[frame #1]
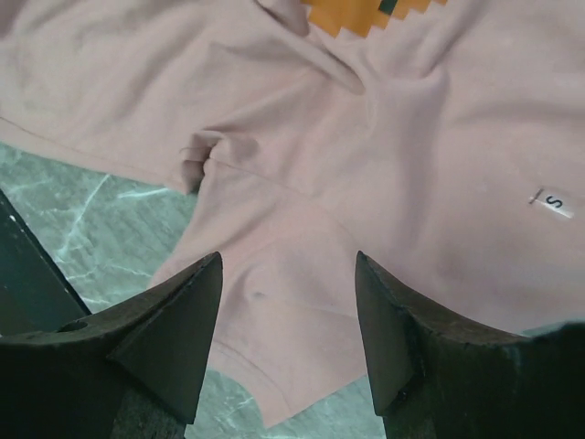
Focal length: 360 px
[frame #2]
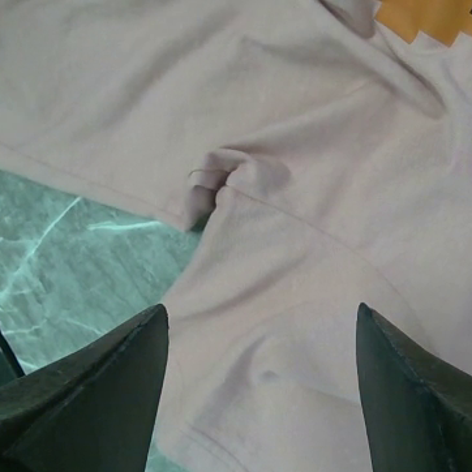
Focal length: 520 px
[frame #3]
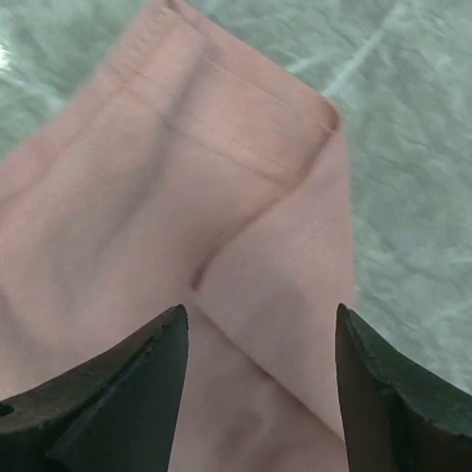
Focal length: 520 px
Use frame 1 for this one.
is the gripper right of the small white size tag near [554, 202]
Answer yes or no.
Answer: no
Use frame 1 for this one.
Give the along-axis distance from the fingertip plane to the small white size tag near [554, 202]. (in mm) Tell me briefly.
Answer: Approx. 47 mm.
